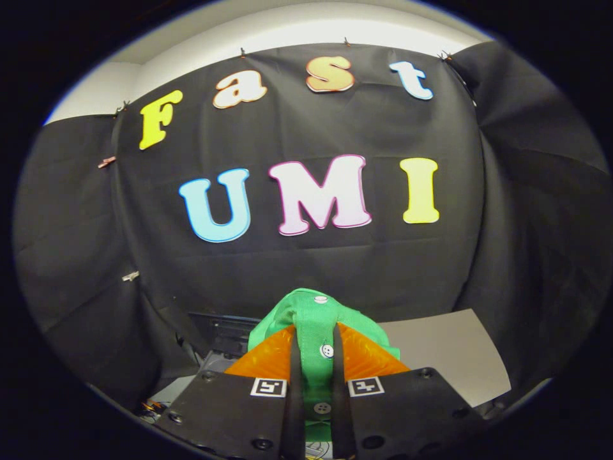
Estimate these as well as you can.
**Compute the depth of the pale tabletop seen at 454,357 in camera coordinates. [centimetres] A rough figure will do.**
25 cm

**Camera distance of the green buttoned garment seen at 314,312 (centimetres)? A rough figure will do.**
14 cm

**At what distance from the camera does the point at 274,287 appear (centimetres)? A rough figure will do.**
86 cm

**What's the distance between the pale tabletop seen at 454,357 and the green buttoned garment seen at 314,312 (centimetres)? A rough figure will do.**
36 cm

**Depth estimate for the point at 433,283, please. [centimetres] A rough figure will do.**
83 cm

